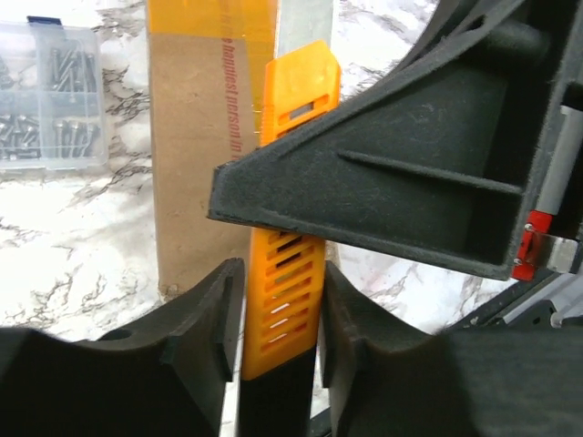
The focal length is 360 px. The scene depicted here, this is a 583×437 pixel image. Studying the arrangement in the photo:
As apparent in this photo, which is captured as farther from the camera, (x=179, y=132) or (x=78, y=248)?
(x=78, y=248)

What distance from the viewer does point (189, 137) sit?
24.5cm

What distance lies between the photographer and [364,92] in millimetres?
96

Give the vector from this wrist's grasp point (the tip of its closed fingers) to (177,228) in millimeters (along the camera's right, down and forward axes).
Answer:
(-68, -15, 79)

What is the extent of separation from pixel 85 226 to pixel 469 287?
1.514 feet

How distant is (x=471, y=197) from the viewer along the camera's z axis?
0.337ft

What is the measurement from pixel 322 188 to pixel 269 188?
0.01m

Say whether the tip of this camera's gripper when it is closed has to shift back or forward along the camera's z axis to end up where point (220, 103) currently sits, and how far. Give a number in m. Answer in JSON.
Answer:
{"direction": "forward", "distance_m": 0.108}

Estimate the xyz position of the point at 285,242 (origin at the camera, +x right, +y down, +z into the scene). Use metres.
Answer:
(-0.003, 0.006, 0.106)

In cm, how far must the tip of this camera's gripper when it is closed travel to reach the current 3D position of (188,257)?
9.8

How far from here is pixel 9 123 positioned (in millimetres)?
299

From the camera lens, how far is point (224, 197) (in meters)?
0.09

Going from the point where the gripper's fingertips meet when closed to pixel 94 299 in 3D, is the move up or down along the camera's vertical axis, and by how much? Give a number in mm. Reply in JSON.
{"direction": "down", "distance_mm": 51}

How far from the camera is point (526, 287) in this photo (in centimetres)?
51.0

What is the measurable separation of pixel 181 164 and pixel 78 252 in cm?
16.9

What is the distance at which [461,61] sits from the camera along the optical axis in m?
0.10

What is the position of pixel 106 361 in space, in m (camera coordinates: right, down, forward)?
(-0.024, 0.017, 0.044)

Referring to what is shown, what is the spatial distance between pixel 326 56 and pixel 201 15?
0.703 feet

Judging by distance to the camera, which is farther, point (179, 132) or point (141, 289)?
point (141, 289)

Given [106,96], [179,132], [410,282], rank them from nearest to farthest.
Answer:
[179,132]
[106,96]
[410,282]

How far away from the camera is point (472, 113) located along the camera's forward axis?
10.0 cm

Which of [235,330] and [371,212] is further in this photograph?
[235,330]

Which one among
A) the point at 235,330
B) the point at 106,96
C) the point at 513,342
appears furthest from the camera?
the point at 106,96

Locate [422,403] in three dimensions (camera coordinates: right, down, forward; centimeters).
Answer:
(1.4, 1.9, 3.8)

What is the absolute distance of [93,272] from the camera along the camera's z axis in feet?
1.08

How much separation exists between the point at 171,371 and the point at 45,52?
0.38 m

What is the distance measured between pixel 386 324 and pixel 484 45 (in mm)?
75
